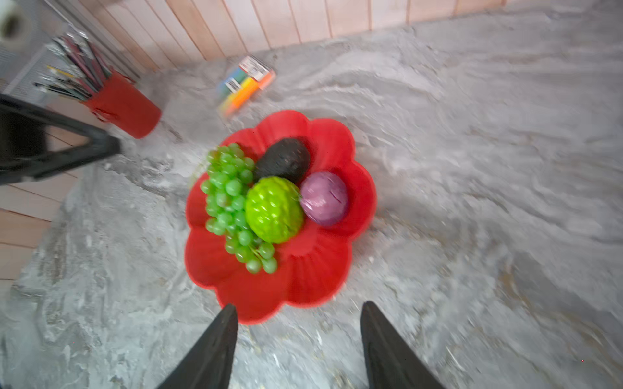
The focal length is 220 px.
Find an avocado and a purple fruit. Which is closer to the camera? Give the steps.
Avocado: at (284, 161), depth ≈ 28.6 cm
Purple fruit: at (323, 188), depth ≈ 24.5 cm
Depths: 24.5 < 28.6
Closer: purple fruit
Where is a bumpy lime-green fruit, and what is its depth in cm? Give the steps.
Pixel: (273, 207)
Edges: (246, 216), (299, 204)
Apparent size = √((299 - 246)² + (216 - 204)²) = 54 px
Physical size ≈ 6.4 cm
Distance from the camera = focal length · physical size / apparent size = 220 · 6.4 / 54 = 26.1 cm
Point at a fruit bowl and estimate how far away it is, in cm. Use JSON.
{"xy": [314, 257], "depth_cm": 26.9}
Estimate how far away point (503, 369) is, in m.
0.188
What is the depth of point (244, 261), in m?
0.275
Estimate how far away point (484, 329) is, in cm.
20.1
